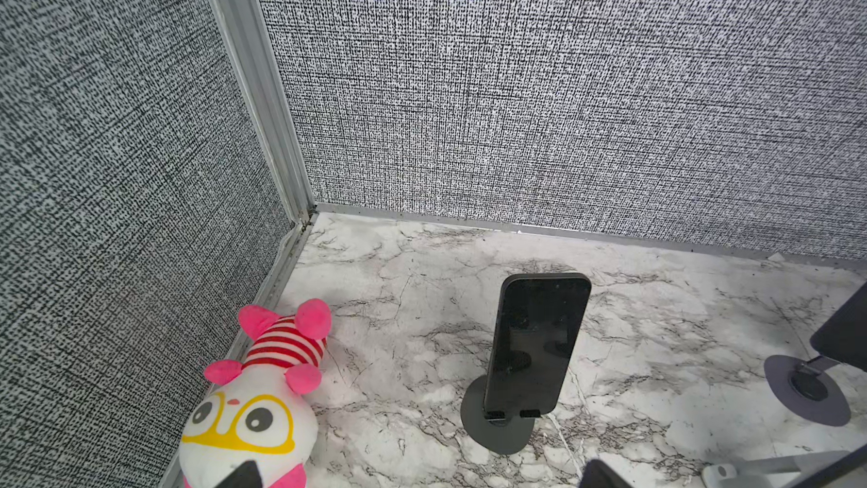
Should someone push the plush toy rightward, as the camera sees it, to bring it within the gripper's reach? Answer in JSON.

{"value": "yes"}

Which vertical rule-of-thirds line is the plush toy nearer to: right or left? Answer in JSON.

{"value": "left"}

